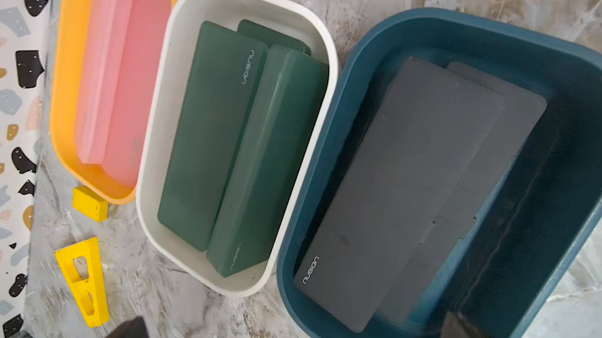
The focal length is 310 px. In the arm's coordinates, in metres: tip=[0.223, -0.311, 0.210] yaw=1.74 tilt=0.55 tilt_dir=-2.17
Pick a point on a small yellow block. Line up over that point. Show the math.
Small yellow block: pixel (90, 203)
Where the gripper would land: (374, 214)
Offset right in the picture ~ -0.404 m
Offset up in the picture ~ -0.037 m (as if seen from straight overhead; perspective puts the point's pixel above the landing spot)
Picture right, in the arm's axes = (cos(yaw), sin(yaw)) = (cos(1.74), sin(1.74)) = (-0.168, 0.986)
Picture up, in the arm's axes = (-sin(yaw), cos(yaw)) = (-0.986, -0.168)
Move = offset right * picture right + offset up * picture up = -0.404 * (-0.168, 0.986) + (-0.037) * (-0.986, -0.168) = (0.104, -0.392) m
Target = tip + move = (0.223, -0.311) + (0.104, -0.392) = (0.327, -0.703) m
Distance to move = sqrt(0.104**2 + (-0.392)**2) = 0.406 m
Already lined up (within 0.02 m)? 0.406 >= 0.02, so no
